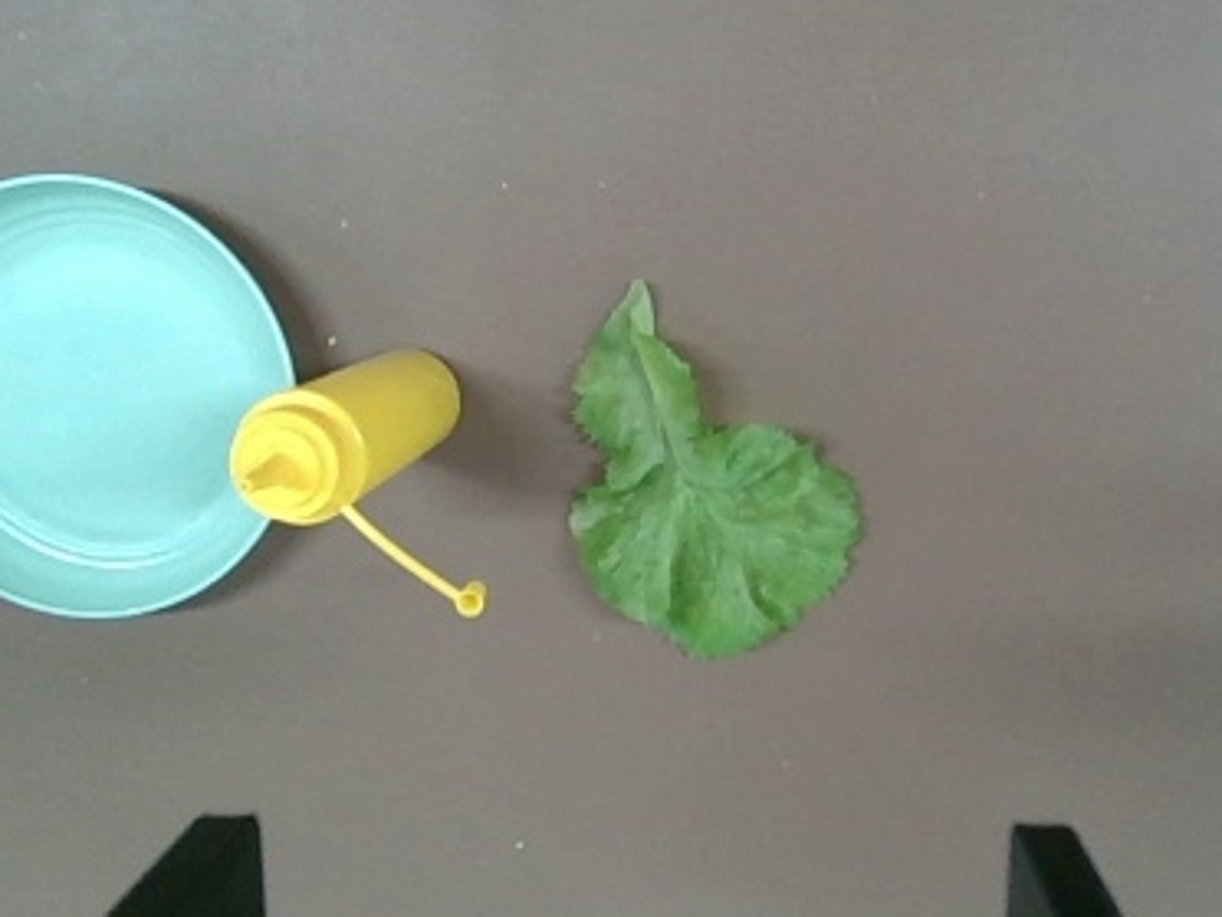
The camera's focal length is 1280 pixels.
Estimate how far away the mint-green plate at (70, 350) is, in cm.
58.6
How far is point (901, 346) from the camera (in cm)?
56.6
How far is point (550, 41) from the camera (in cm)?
55.0
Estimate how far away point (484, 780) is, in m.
0.607
